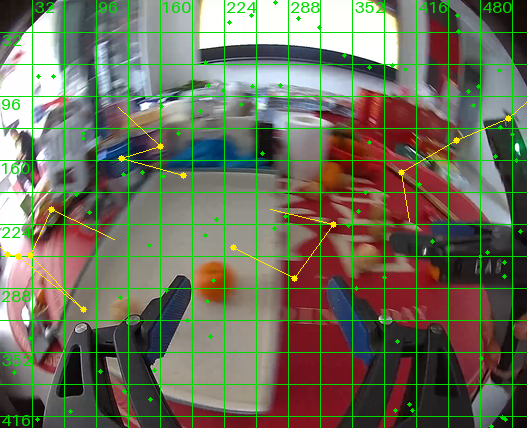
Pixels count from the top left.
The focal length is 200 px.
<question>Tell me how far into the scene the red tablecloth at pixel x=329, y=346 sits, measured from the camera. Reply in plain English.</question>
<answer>The red tablecloth at pixel x=329, y=346 sits about 14.5cm away.</answer>
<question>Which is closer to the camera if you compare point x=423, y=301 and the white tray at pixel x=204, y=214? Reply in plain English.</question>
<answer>Looks like point x=423, y=301.</answer>
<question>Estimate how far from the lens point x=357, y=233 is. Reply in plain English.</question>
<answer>Roughly 24.4cm.</answer>
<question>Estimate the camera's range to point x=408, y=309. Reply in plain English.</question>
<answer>Estimated at 16.0cm.</answer>
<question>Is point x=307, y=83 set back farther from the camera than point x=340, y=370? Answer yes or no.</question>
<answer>Yes</answer>
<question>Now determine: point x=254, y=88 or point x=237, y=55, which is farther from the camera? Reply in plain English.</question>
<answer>Probably point x=254, y=88.</answer>
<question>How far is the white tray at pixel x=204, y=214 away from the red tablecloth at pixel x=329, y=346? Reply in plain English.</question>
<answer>Best guess: 21.6cm.</answer>
